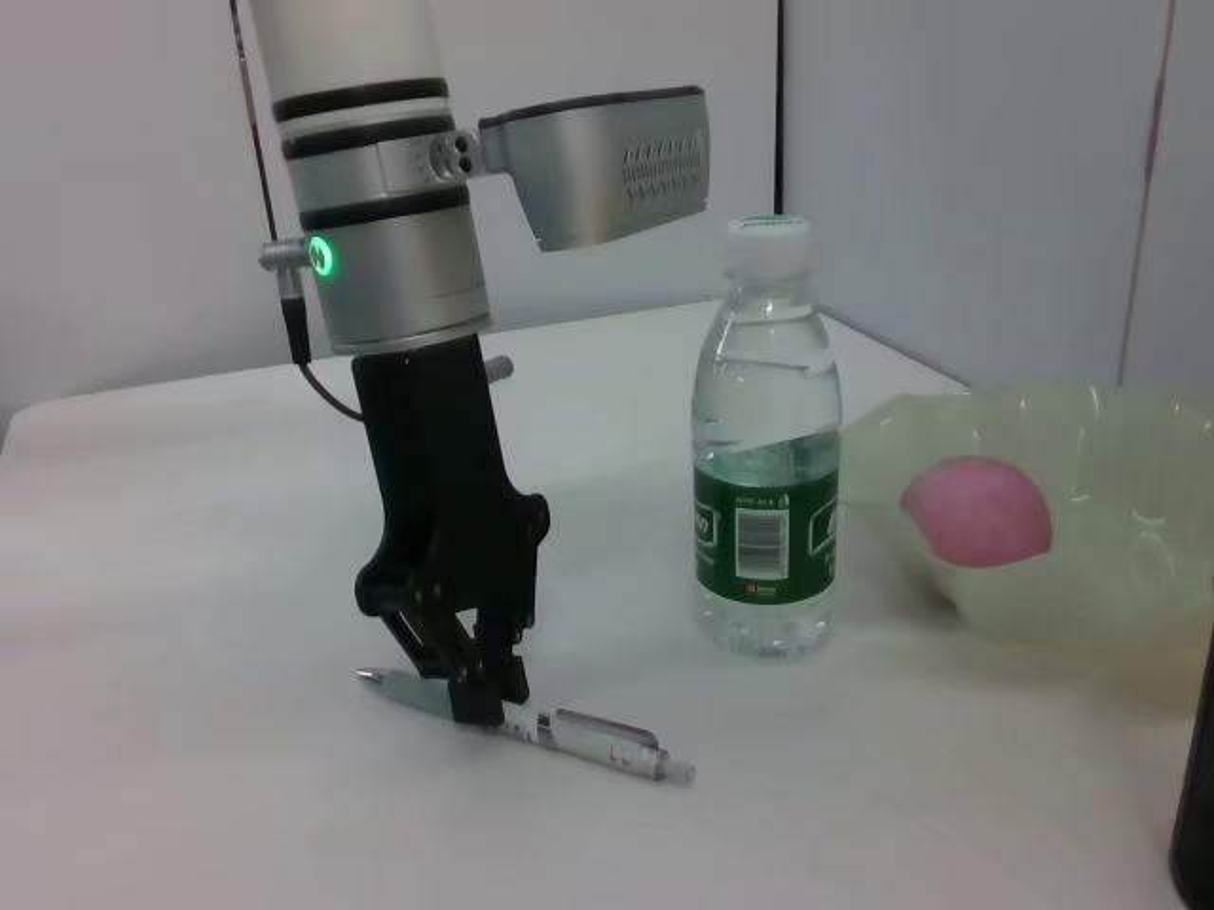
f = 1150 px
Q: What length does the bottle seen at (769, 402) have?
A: 18.3 cm
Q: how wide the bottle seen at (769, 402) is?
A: 5.6 cm
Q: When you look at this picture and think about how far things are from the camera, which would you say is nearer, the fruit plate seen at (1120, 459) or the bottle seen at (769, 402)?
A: the bottle
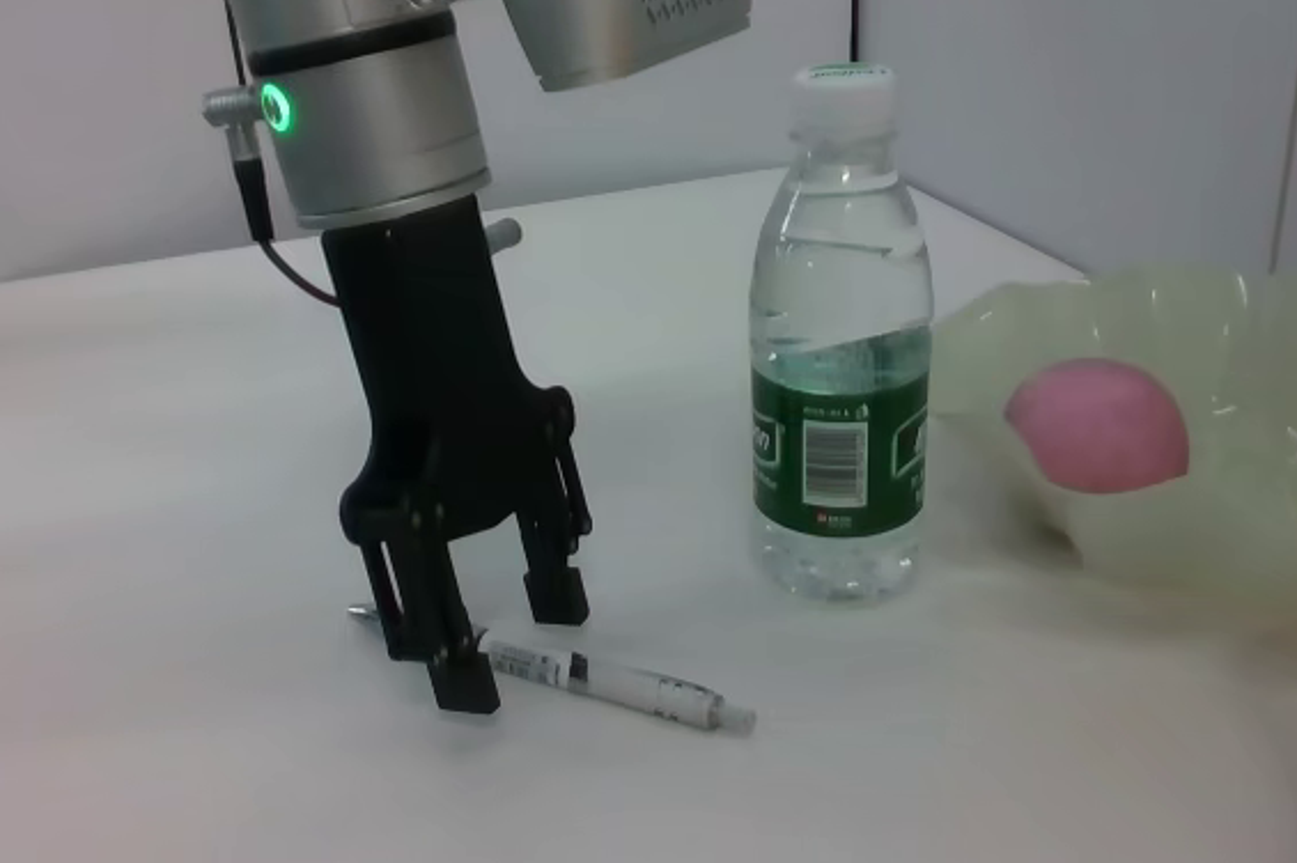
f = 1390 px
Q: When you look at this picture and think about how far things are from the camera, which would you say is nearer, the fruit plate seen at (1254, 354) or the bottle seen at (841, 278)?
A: the bottle
